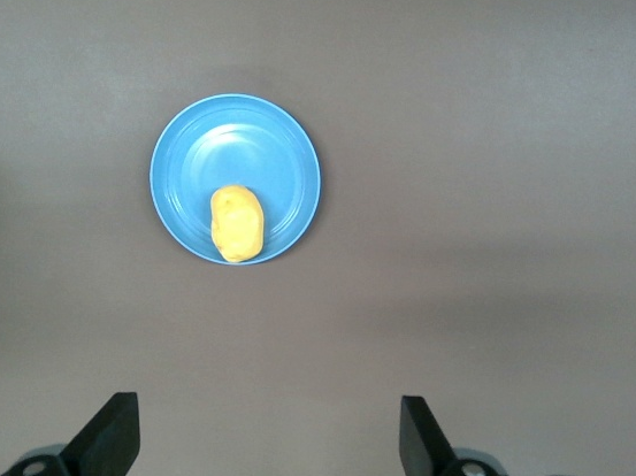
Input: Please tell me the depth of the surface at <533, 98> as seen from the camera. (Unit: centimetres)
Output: 53.6
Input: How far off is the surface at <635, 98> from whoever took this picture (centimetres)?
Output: 54.0
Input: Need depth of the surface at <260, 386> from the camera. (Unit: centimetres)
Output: 59.5
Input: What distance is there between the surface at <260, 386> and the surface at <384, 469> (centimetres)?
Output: 21.5
